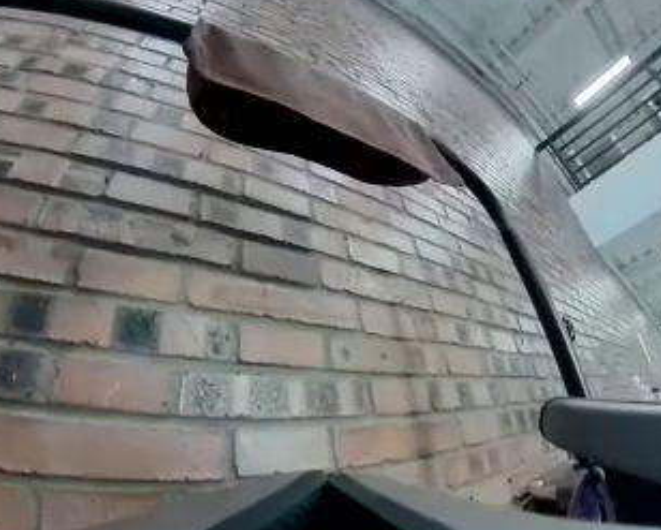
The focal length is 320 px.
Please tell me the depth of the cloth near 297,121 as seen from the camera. 25.1cm, roughly.
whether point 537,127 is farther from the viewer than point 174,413 Yes.
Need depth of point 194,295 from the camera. Looks like 34.9cm.
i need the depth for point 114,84 Roughly 44.9cm.
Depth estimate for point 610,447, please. It's roughly 9.6cm from the lens.
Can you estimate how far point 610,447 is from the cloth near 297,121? roughly 28.2cm
